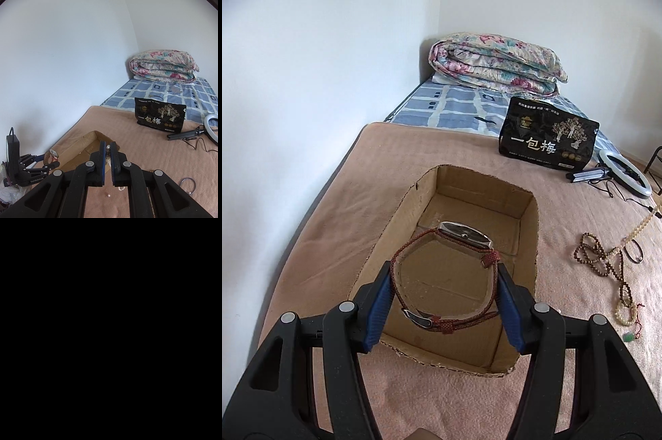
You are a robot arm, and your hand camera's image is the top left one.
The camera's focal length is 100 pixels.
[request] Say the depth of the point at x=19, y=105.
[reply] about 34.0 centimetres
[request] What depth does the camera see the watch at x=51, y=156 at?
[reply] about 23.8 centimetres
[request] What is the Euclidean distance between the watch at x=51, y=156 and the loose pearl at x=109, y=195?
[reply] about 22.3 centimetres
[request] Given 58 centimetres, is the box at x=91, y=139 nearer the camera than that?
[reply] yes
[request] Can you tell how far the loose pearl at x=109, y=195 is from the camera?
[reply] about 24.9 centimetres
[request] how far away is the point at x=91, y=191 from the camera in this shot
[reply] about 27.2 centimetres
